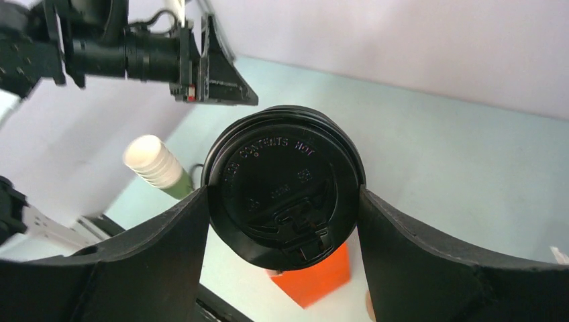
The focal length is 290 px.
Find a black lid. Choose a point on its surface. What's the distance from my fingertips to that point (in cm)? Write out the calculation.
Where the fingertips would meet: pixel (283, 194), depth ≈ 14.9 cm
Black lid: pixel (283, 176), depth ≈ 14.7 cm
Forward = object depth − fingertip depth = 14.7 − 14.9 = -0.2 cm
Right of the fingertips ≈ 0.0 cm
Down from the fingertips ≈ -0.9 cm
Distance = √(forward² + right² + down²) = √((-0.2)² + 0.0² + (-0.9)²) = 0.9 cm
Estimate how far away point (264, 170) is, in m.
0.146
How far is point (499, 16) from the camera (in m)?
0.563
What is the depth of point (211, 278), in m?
0.649
